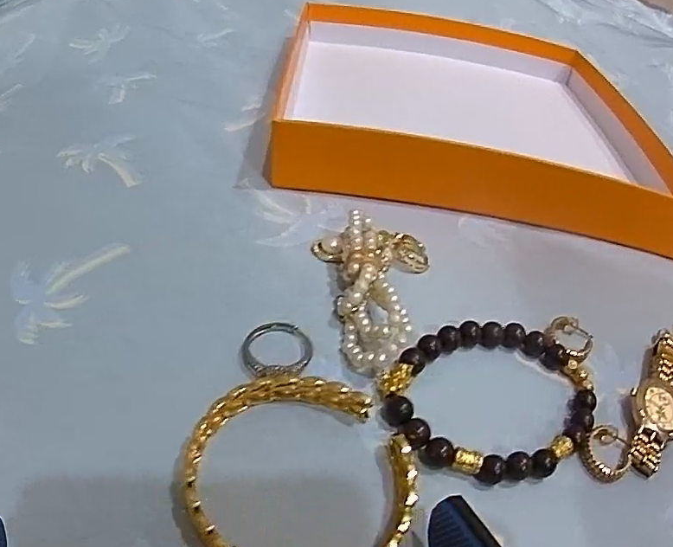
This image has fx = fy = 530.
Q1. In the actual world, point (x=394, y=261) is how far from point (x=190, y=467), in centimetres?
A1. Straight line: 10 cm.

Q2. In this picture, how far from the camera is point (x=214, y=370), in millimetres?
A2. 149 mm, roughly.

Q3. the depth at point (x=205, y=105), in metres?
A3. Point (x=205, y=105) sits about 0.28 m away.

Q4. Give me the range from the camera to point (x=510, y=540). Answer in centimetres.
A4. Somewhere near 12 cm.

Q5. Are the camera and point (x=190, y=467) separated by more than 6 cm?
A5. yes

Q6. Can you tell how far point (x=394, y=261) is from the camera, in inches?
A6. It's 8 in away.

